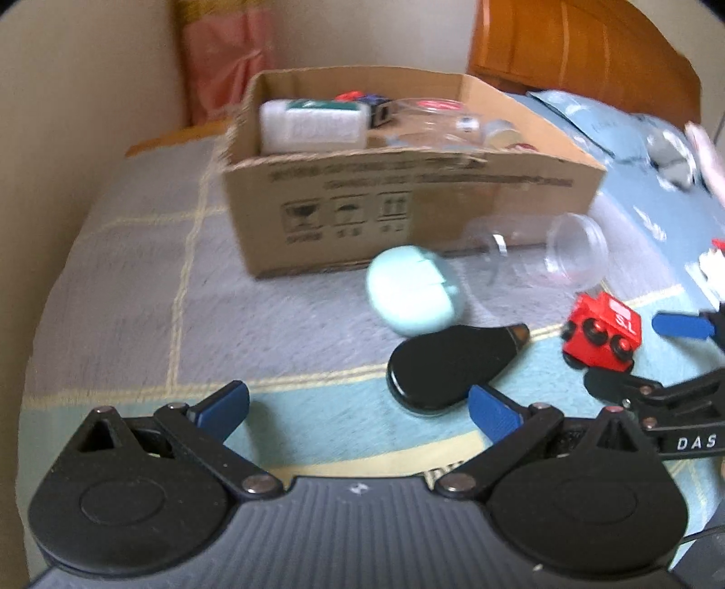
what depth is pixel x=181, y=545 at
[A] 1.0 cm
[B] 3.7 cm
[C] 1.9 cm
B
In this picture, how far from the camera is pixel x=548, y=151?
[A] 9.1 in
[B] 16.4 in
A
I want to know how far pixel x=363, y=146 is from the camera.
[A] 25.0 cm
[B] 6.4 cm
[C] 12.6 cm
A
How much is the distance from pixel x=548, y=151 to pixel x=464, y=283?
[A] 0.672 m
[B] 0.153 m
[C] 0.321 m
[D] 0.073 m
B
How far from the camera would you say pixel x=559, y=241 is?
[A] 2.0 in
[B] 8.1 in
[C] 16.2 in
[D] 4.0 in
B
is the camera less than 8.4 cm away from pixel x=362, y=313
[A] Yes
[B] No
B
